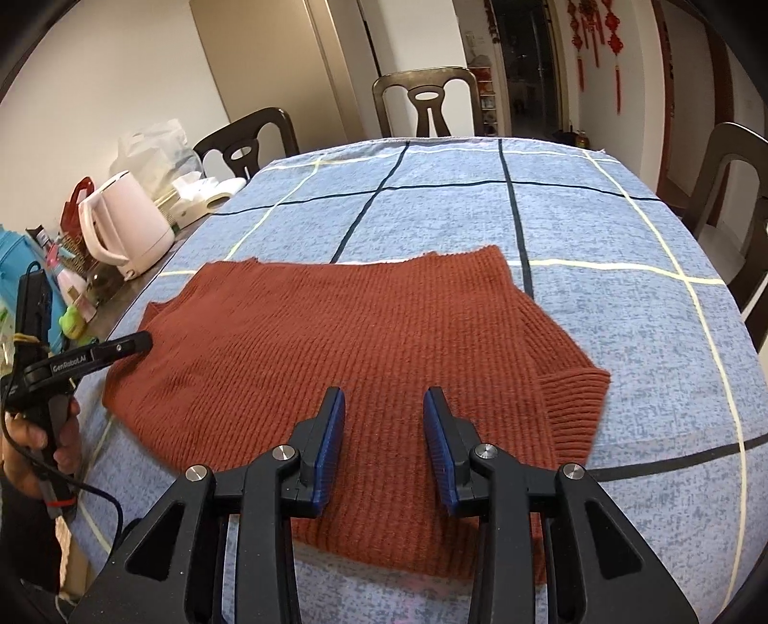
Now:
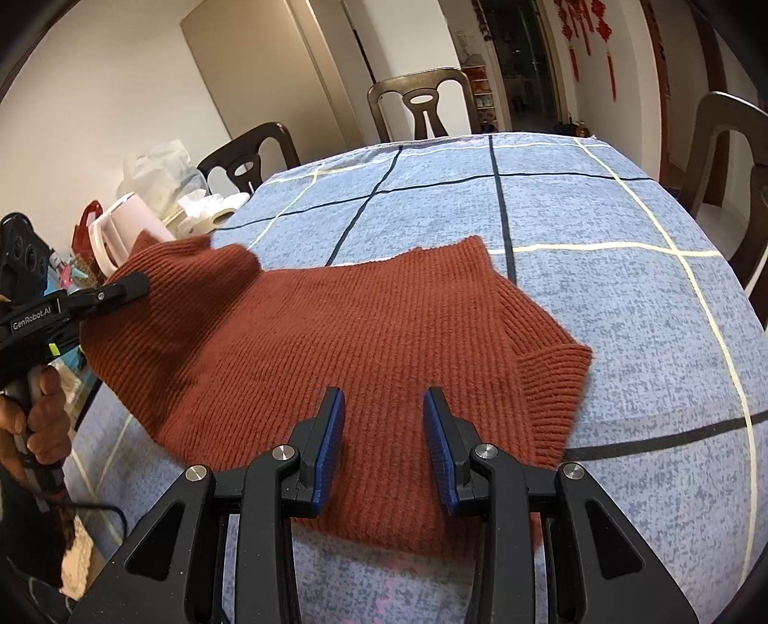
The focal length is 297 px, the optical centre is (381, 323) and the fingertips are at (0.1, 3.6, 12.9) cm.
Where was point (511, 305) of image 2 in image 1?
[531, 321]
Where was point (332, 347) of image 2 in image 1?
[345, 356]
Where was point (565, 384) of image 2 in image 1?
[587, 409]
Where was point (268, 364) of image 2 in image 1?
[272, 371]
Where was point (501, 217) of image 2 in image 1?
[516, 226]
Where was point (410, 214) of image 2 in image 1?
[420, 214]
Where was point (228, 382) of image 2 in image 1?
[226, 387]
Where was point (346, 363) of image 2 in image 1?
[361, 375]
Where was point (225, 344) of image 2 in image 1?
[221, 344]
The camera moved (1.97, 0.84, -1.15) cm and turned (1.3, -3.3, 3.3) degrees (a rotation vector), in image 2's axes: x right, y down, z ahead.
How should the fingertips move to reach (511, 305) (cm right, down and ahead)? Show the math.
Same point in image 1: (531, 321)
Lens distortion: too large to triangulate
Depth by eye ≈ 16.2 cm
Right of the camera ≈ 7.7 cm
Down from the camera ≈ -1.1 cm
Offset = (right, down, depth) − fingertips = (7.7, -1.1, 16.2) − (0.1, 3.6, 12.9) = (7.6, -4.7, 3.3) cm
Is that point where the fingertips would close? no
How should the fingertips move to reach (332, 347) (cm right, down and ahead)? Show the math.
Same point in image 1: (345, 356)
Lens distortion: small
With the camera's turn undone = (345, 356) rotated by (-1.3, 3.3, -3.3) degrees = (364, 364)
Disparity in x = 364 − 332 = 32 px
Pixels from centre = 364 − 381 = -17 px
Depth = (focal length × move right − pixels from centre × move ahead) / disparity = (297 × 1.97 − (-17) × (-1.15)) / 32 = (585.09 − 19.55) / 32 = 565.54 / 32 = 17.7 cm
Right of the camera = (x − centre x) × depth / focal length = (332 − 381) × 17.7 / 297 = -2.9 cm
Down from the camera = (y − centre y) × depth / focal length = (347 − 323) × 17.7 / 297 = 1.4 cm
Offset = (right, down, depth) − fingertips = (-2.9, 1.4, 17.7) − (0.1, 3.6, 12.9) = (-3.0, -2.2, 4.8) cm
Is that point where the fingertips would close? no
